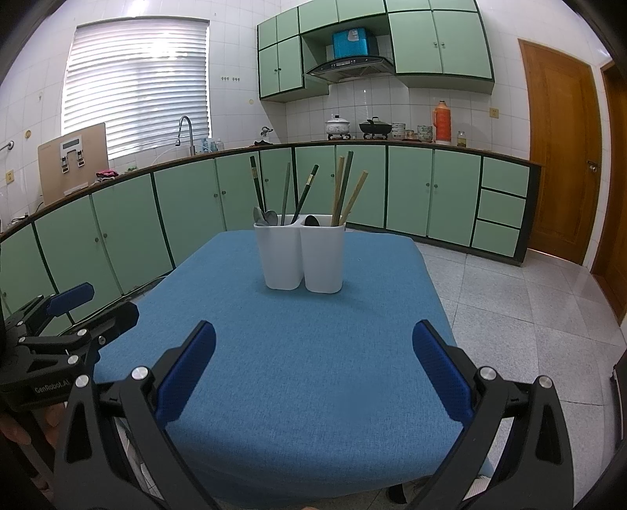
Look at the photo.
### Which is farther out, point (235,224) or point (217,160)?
point (235,224)

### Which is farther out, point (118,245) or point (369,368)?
point (118,245)

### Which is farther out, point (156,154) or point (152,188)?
point (156,154)

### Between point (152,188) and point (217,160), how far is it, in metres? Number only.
0.52

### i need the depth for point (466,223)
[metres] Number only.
1.50

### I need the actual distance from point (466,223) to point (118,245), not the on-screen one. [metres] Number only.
2.36

